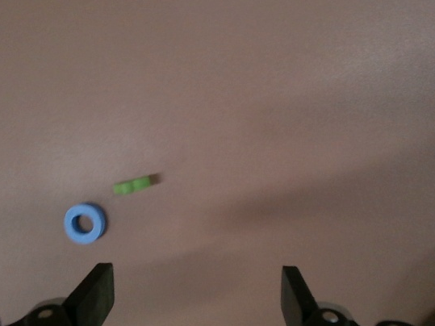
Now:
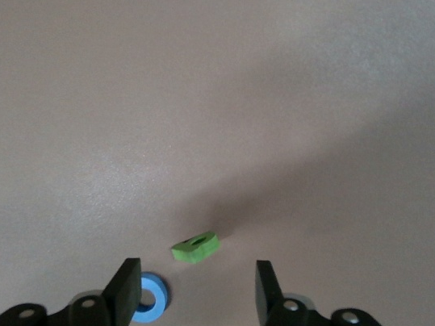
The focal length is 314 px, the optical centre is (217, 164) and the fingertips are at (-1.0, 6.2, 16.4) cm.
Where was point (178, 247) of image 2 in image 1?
[118, 183]
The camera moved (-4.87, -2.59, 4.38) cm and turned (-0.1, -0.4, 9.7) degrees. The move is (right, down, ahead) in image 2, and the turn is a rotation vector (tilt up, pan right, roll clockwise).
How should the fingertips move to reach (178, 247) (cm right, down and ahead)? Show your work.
In image 1: (118, 183)
Lens distortion: small
Without the rotation = (118, 183) rotated by (0.1, 0.4, -9.7) degrees = (125, 199)
Disparity in x = 125 - 178 = -53 px
Pixels from centre = 125 - 217 = -92 px
Depth = (focal length × move right - pixels from centre × move ahead) / disparity = (314 × (-4.87) - (-92) × 4.38) / (-53) = (-1529.18 - (-402.96)) / (-53) = -1126.22 / (-53) = 21.2 cm
Right of the camera = (x - centre x) × depth / focal length = (178 - 217) × 21.2 / 314 = -2.6 cm
Down from the camera = (y - centre y) × depth / focal length = (247 - 164) × 21.2 / 314 = 5.6 cm
From the fingertips = (right, down, depth) - fingertips = (-2.6, 5.6, 21.2) - (-1.0, 6.2, 16.4) = (-1.6, -0.6, 4.8) cm
Would closing now pinch that exact spot? no
